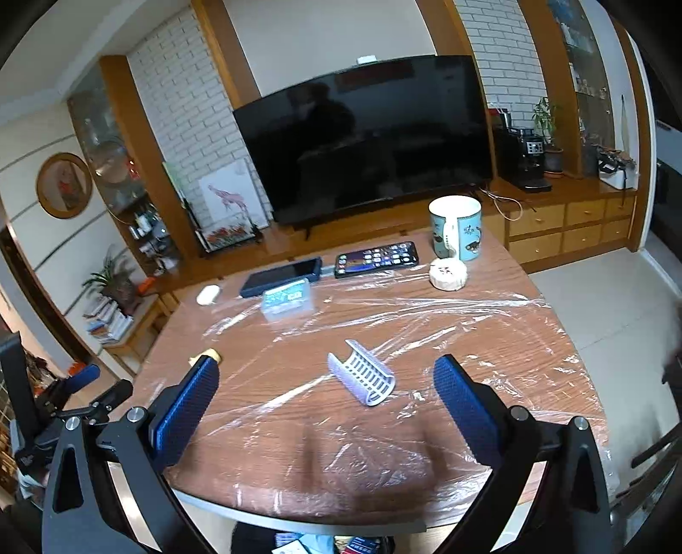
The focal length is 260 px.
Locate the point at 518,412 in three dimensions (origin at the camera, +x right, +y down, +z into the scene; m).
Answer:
(0.062, 0.041, 0.063)

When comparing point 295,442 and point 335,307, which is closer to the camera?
point 295,442

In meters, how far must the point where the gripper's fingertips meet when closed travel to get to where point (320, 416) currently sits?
0.158

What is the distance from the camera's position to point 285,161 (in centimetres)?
116.5

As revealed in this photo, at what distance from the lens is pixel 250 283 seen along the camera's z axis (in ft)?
1.594

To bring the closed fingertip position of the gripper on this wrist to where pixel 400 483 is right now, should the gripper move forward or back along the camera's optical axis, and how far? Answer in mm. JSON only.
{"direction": "forward", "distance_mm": 43}

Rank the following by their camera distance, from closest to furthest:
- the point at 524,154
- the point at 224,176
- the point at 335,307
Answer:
the point at 335,307, the point at 524,154, the point at 224,176

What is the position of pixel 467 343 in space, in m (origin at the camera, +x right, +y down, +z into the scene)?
(0.155, 0.063, 0.262)

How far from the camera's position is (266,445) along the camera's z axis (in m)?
0.238

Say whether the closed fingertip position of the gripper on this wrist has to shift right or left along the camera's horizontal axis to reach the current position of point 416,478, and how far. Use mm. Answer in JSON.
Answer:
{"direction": "right", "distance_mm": 73}

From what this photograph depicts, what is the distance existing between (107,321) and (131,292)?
1.048 feet

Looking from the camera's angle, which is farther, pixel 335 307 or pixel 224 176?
pixel 224 176

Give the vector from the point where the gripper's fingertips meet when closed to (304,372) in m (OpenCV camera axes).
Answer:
(-0.031, 0.066, 0.176)

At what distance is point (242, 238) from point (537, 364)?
1.546m

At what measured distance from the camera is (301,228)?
4.765 feet

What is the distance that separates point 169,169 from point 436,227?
1.893 meters

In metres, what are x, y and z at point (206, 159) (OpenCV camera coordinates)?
(-0.841, -0.873, 1.506)

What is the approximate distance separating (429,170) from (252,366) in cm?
121.6

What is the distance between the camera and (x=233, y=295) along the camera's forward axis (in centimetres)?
50.3

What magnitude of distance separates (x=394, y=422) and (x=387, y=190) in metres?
1.204

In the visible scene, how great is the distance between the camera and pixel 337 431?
232 millimetres

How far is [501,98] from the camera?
42.17 inches

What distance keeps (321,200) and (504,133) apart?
111.1 cm

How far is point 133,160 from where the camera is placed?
1.247 m

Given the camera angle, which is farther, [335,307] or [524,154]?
[524,154]

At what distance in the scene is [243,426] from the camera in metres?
0.264

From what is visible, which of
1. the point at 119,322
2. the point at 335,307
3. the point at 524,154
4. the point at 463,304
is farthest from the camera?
the point at 119,322
